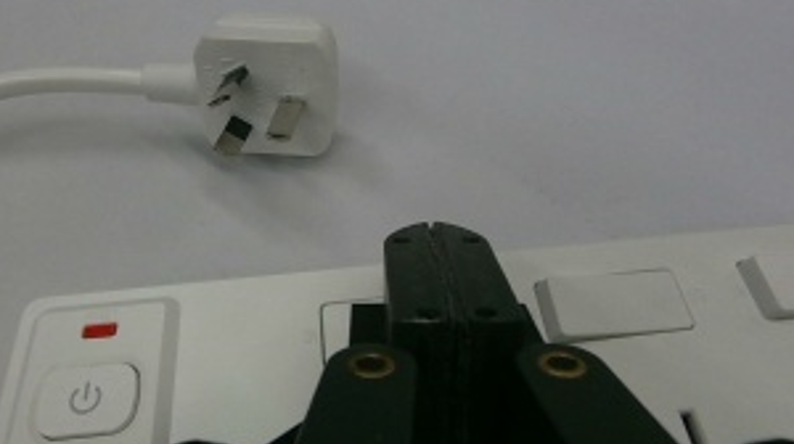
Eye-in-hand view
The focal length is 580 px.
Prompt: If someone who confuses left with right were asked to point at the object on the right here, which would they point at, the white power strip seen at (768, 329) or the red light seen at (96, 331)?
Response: The red light

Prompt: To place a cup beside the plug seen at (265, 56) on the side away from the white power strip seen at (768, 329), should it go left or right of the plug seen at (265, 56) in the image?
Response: Left

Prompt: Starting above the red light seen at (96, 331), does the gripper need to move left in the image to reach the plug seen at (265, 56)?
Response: No

